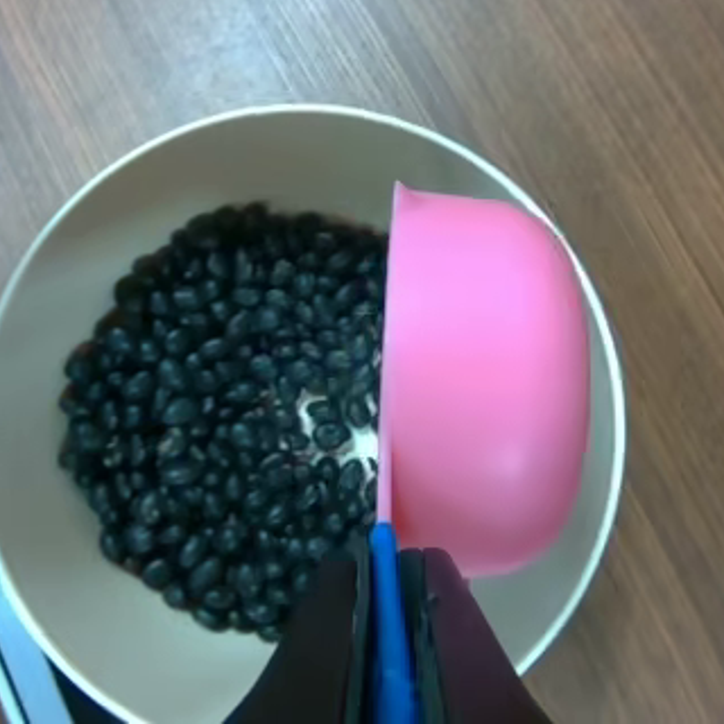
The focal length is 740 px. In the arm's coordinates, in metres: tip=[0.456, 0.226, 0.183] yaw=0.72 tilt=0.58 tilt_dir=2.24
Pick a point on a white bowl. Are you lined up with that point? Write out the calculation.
White bowl: at (16, 340)
Where the gripper would land: (379, 489)
Offset right in the picture ≈ -0.099 m
Offset up in the picture ≈ 0.042 m
Picture right, in the arm's axes = (cos(yaw), sin(yaw)) = (cos(0.72), sin(0.72)) = (0.752, 0.659)
Picture up, in the arm's axes = (-sin(yaw), cos(yaw)) = (-0.659, 0.752)
Move = offset right × picture right + offset up × picture up = -0.099 × (0.752, 0.659) + 0.042 × (-0.659, 0.752) = (-0.102, -0.034) m
Target = tip + move = (0.456, 0.226) + (-0.102, -0.034) = (0.354, 0.192) m
Distance to move = √((-0.102)² + (-0.034)²) = 0.108 m
Lined up (within 0.02 m)? 0.108 ≥ 0.02, so no
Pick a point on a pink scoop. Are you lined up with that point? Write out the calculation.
Pink scoop: at (489, 372)
Where the gripper would land: (379, 489)
Offset right in the picture ≈ 0.016 m
Offset up in the picture ≈ 0.029 m
Picture right, in the arm's axes = (cos(yaw), sin(yaw)) = (cos(0.72), sin(0.72)) = (0.752, 0.659)
Picture up, in the arm's axes = (-sin(yaw), cos(yaw)) = (-0.659, 0.752)
Move = offset right × picture right + offset up × picture up = 0.016 × (0.752, 0.659) + 0.029 × (-0.659, 0.752) = (-0.007, 0.032) m
Target = tip + move = (0.456, 0.226) + (-0.007, 0.032) = (0.449, 0.258) m
Distance to move = √((-0.007)² + 0.032²) = 0.033 m
Lined up (within 0.02 m)? 0.033 ≥ 0.02, so no
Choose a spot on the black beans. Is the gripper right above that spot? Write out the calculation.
Black beans: at (220, 419)
Where the gripper would land: (379, 489)
Offset right in the picture ≈ -0.052 m
Offset up in the picture ≈ 0.021 m
Picture right, in the arm's axes = (cos(yaw), sin(yaw)) = (cos(0.72), sin(0.72)) = (0.752, 0.659)
Picture up, in the arm's axes = (-sin(yaw), cos(yaw)) = (-0.659, 0.752)
Move = offset right × picture right + offset up × picture up = -0.052 × (0.752, 0.659) + 0.021 × (-0.659, 0.752) = (-0.053, -0.018) m
Target = tip + move = (0.456, 0.226) + (-0.053, -0.018) = (0.403, 0.208) m
Distance to move = √((-0.053)² + (-0.018)²) = 0.056 m
Lined up (within 0.02 m)? 0.056 ≥ 0.02, so no
